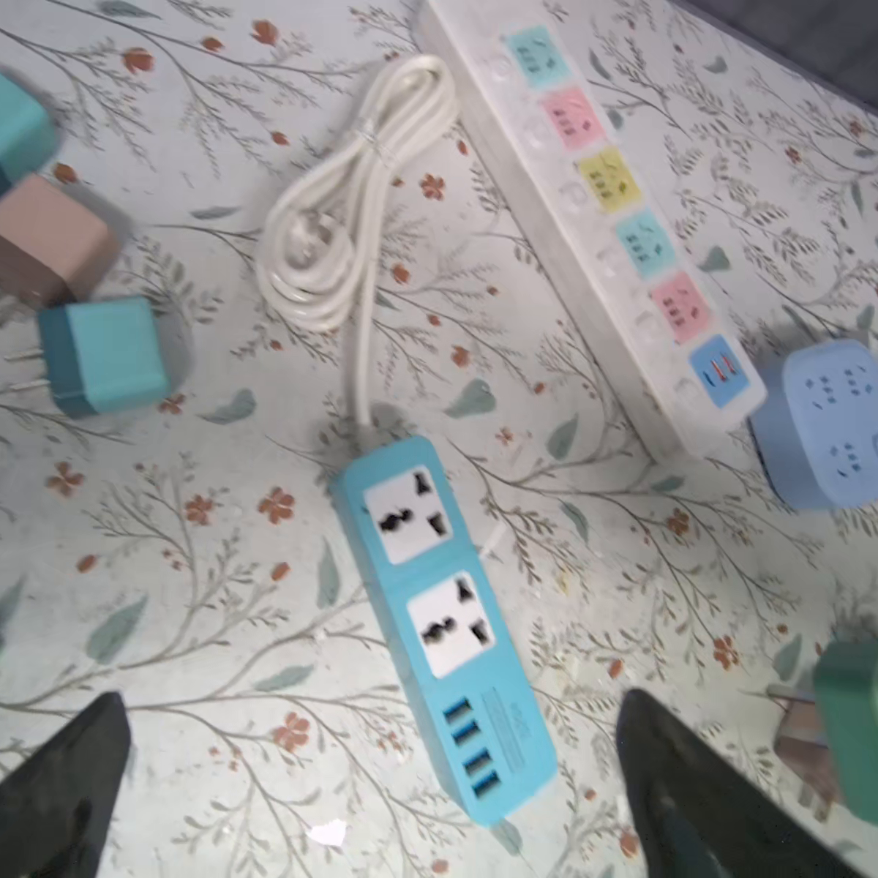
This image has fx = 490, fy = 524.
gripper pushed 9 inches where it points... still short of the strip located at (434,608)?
no
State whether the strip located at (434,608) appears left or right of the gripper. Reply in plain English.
Hmm, right.
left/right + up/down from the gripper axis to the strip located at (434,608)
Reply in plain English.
It's 1.2 inches right and 3.0 inches down in the gripper's frame.
